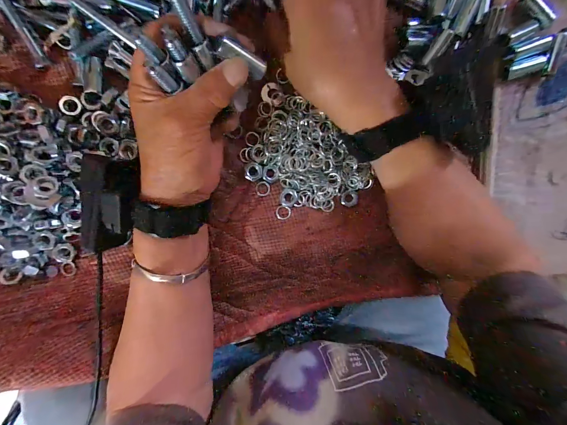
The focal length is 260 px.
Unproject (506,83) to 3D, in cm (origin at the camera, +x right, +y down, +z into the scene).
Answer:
(20.4, -11.9, 23.7)

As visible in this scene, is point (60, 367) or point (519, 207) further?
point (519, 207)

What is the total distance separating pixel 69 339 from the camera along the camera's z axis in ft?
0.738

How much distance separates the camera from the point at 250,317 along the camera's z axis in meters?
0.325

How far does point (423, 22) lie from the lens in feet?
0.771

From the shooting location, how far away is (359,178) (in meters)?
0.250

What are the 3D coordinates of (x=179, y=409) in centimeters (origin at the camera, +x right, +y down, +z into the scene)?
(-8.7, 16.6, 21.7)

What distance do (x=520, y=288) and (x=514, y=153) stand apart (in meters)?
0.130

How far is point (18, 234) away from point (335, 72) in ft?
0.945

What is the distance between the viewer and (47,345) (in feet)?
0.714

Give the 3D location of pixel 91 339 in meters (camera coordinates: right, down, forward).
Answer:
(-0.171, 0.113, 0.231)

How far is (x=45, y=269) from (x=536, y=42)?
0.474 metres

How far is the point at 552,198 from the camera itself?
0.869 feet

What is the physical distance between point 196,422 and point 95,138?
0.252 meters

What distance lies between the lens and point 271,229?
0.253 meters

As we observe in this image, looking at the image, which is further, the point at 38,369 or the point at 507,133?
the point at 507,133

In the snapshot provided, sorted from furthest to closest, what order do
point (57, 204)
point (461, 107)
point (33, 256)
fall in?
point (461, 107)
point (33, 256)
point (57, 204)

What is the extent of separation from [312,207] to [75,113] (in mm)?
221

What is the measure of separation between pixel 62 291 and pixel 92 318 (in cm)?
3.5

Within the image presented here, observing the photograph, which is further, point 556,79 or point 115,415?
point 556,79

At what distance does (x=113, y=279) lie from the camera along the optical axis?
0.234 metres

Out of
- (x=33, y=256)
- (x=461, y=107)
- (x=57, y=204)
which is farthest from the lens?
(x=461, y=107)

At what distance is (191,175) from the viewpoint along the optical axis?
0.582 feet
